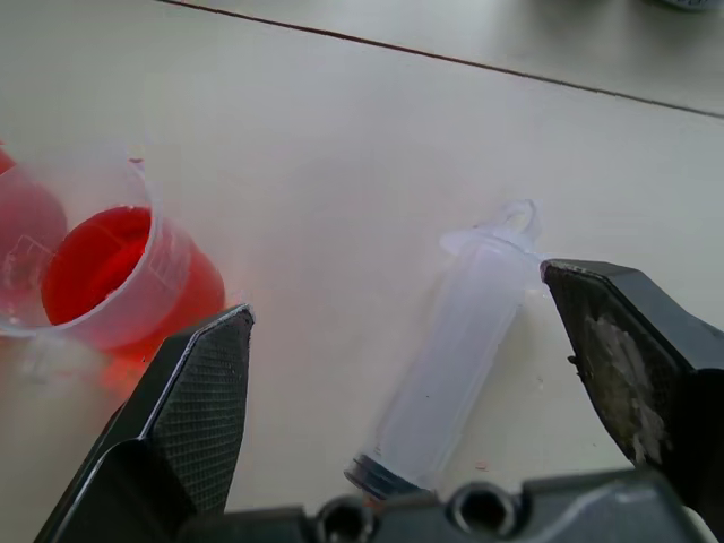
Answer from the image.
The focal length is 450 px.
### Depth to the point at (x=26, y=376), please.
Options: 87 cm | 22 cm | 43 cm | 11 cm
22 cm

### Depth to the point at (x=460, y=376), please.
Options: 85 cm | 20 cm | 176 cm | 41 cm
20 cm

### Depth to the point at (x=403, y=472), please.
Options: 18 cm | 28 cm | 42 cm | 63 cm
18 cm

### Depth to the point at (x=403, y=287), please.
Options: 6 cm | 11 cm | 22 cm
22 cm

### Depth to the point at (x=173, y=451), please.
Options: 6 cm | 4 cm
6 cm

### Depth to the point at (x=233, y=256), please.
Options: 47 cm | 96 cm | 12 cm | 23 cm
23 cm

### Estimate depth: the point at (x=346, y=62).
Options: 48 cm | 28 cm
28 cm

